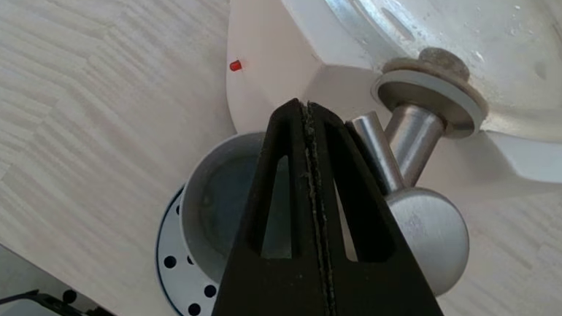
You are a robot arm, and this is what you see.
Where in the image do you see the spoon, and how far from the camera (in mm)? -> spoon not found
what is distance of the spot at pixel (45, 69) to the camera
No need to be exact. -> ~354 millimetres
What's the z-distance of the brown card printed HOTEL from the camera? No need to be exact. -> not in view
